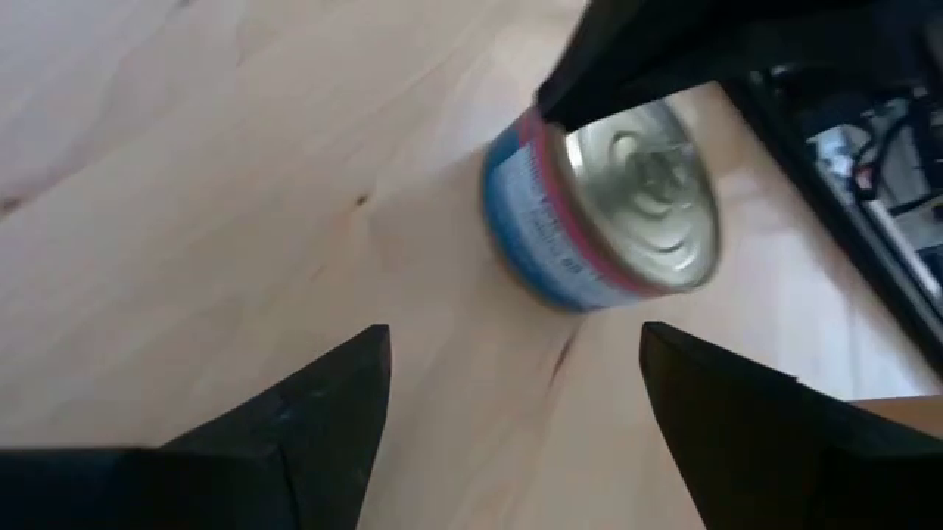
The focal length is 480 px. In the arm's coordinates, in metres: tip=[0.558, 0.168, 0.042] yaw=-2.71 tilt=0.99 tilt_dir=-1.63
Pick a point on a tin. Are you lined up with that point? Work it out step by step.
Tin: pixel (604, 220)
Going straight down, the gripper lands at: (433, 377)
Error right in the image ≈ 0.030 m
Error up in the image ≈ 0.040 m
Image right, in the arm's axes = (cos(yaw), sin(yaw)) = (cos(-2.71), sin(-2.71)) = (-0.908, -0.418)
Image up, in the arm's axes = (-sin(yaw), cos(yaw)) = (0.418, -0.908)
Move = error right × image right + error up × image up = 0.030 × (-0.908, -0.418) + 0.040 × (0.418, -0.908) = (-0.011, -0.049) m
Goal = tip + move = (0.558, 0.168) + (-0.011, -0.049) = (0.547, 0.119) m
Distance to move = √((-0.011)² + (-0.049)²) = 0.050 m
Lined up (within 0.02 m)? 0.050 ≥ 0.02, so no
